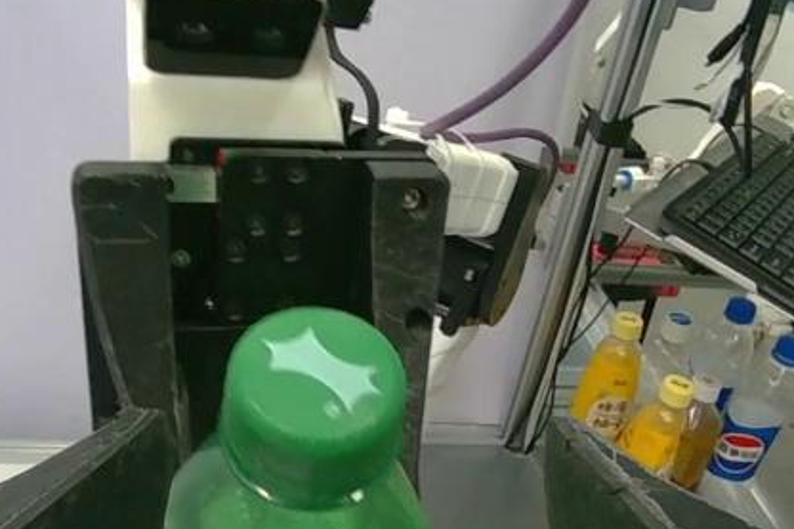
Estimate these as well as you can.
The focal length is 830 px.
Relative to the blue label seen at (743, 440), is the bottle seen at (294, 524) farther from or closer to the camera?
Closer
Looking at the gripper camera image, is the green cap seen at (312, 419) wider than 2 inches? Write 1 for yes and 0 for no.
0
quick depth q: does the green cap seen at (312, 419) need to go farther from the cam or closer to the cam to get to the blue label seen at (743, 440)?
Farther
